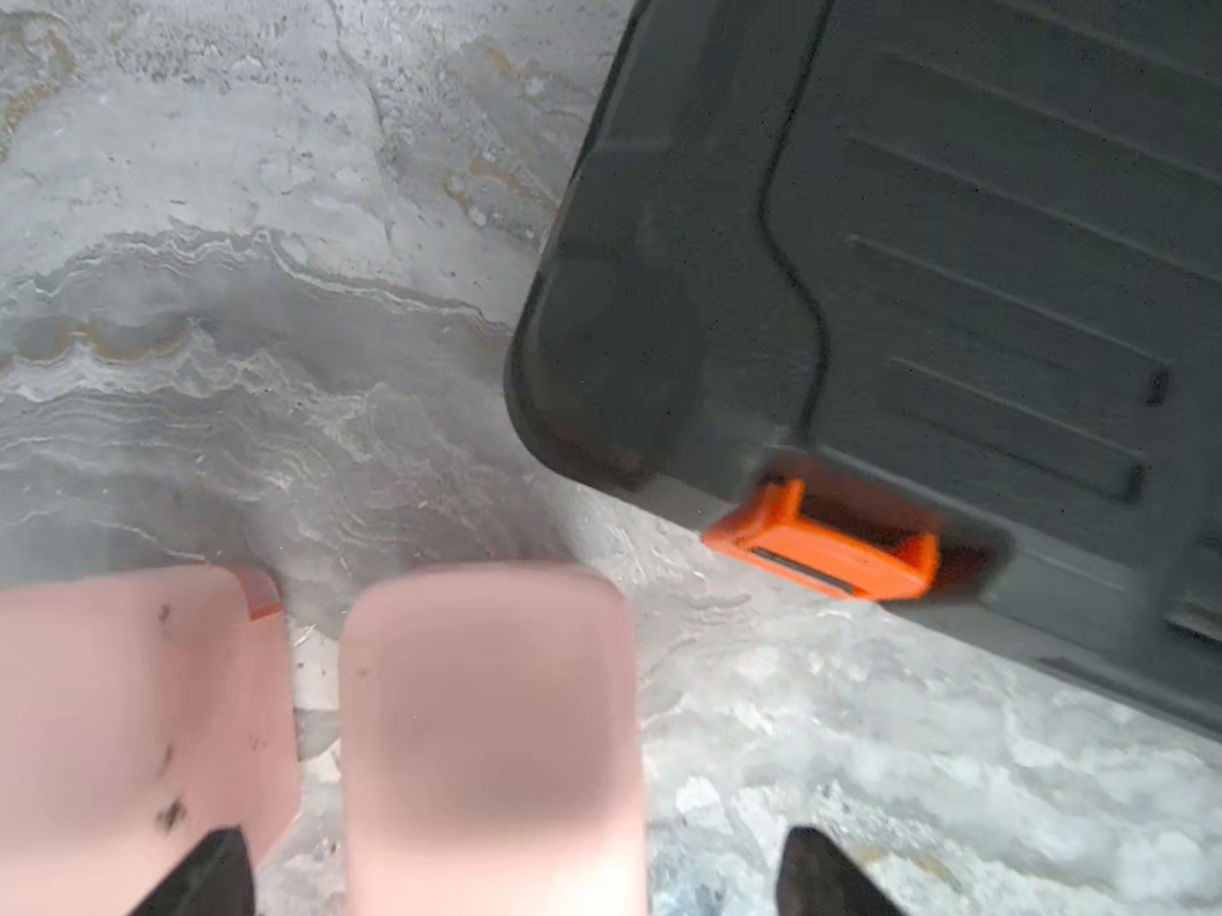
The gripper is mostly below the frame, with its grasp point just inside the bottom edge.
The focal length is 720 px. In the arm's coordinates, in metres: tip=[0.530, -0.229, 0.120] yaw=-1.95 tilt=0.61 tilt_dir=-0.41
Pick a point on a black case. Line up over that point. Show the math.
Black case: at (1115, 248)
Where the gripper would land: (517, 809)
Offset right in the image ≈ 0.109 m
Offset up in the image ≈ 0.090 m
Image right, in the arm's axes = (cos(yaw), sin(yaw)) = (cos(-1.95), sin(-1.95)) = (-0.370, -0.929)
Image up, in the arm's axes = (-sin(yaw), cos(yaw)) = (0.929, -0.370)
Move = offset right × image right + offset up × image up = 0.109 × (-0.370, -0.929) + 0.090 × (0.929, -0.370) = (0.043, -0.135) m
Target = tip + move = (0.530, -0.229) + (0.043, -0.135) = (0.573, -0.364) m
Length of the move = √(0.043² + (-0.135)²) = 0.142 m
Already lined up (within 0.02 m)? 0.142 ≥ 0.02, so no
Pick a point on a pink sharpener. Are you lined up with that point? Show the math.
Pink sharpener: at (483, 704)
Where the gripper would land: (517, 809)
Offset right in the image ≈ -0.005 m
Offset up in the image ≈ 0.016 m
Image right, in the arm's axes = (cos(yaw), sin(yaw)) = (cos(-1.95), sin(-1.95)) = (-0.370, -0.929)
Image up, in the arm's axes = (-sin(yaw), cos(yaw)) = (0.929, -0.370)
Move = offset right × image right + offset up × image up = -0.005 × (-0.370, -0.929) + 0.016 × (0.929, -0.370) = (0.017, -0.001) m
Target = tip + move = (0.530, -0.229) + (0.017, -0.001) = (0.547, -0.230) m
Length of the move = √(0.017² + (-0.001)²) = 0.017 m
Lined up (within 0.02 m)? 0.017 < 0.02, so yes
